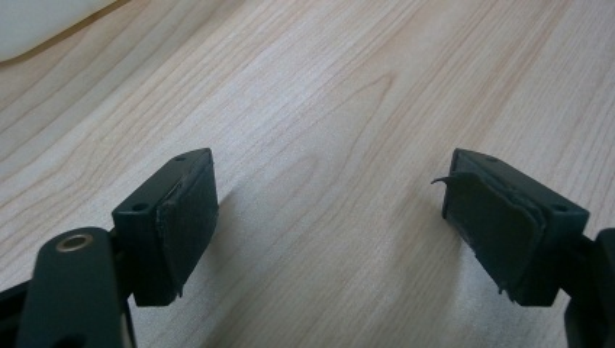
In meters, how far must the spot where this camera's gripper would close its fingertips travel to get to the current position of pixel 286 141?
0.023

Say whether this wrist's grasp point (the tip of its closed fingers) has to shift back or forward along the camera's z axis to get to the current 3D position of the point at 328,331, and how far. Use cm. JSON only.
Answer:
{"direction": "back", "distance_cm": 2.2}

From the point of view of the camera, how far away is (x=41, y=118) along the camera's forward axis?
0.389 feet

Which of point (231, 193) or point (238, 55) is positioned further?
point (238, 55)

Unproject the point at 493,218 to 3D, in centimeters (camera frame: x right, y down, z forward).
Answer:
(4.2, 1.0, 7.0)

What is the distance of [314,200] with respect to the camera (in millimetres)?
105

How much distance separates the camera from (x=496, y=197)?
0.067m

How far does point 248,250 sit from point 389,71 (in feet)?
0.293

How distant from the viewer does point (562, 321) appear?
0.295 ft

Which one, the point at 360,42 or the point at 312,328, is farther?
the point at 360,42

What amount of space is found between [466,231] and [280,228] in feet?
0.178

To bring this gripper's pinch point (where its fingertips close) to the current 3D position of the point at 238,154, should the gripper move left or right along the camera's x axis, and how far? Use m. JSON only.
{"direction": "left", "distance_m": 0.035}

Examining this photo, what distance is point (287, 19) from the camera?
0.464 feet

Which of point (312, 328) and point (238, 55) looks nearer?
point (312, 328)

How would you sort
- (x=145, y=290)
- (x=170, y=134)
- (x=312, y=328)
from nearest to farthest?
(x=145, y=290), (x=312, y=328), (x=170, y=134)

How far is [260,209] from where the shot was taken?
0.104 metres

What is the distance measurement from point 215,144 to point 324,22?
0.075 metres

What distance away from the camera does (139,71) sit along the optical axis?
0.421 ft

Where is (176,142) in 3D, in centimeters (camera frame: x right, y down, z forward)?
(-4.8, -1.1, 11.4)

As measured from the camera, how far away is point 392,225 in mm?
102

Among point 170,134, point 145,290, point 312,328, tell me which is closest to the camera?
point 145,290

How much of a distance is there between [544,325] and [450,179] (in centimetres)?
5.1

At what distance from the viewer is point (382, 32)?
0.138 m

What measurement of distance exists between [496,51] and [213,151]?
125mm

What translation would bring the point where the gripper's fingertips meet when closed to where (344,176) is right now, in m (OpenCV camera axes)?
(0.003, -0.001, -0.002)

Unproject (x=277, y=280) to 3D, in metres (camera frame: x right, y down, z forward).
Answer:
(-0.009, 0.032, 0.095)

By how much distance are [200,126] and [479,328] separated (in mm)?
112
